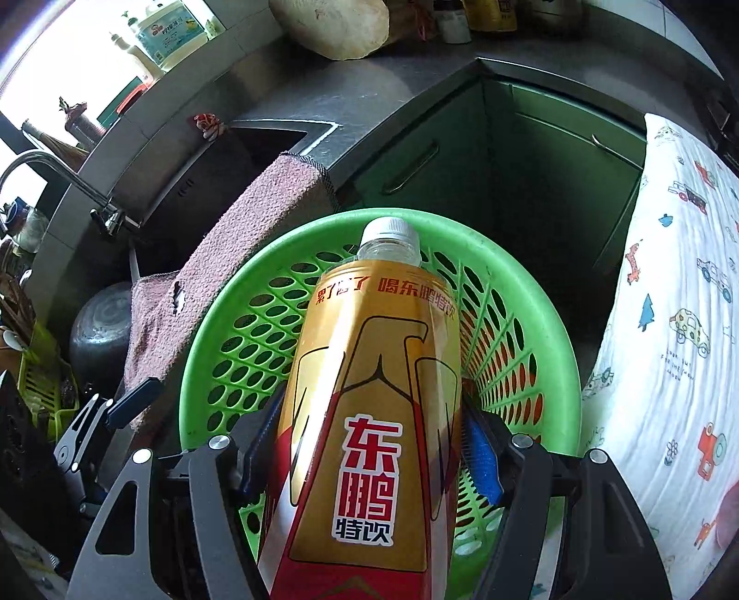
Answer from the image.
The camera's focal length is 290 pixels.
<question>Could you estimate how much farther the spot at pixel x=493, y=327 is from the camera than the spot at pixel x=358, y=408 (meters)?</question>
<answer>0.114</answer>
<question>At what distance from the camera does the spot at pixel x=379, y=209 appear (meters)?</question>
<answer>0.187</answer>
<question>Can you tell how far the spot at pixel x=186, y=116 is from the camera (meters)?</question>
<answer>0.442</answer>
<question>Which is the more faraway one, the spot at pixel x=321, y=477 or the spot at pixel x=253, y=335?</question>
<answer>spot at pixel x=253, y=335</answer>
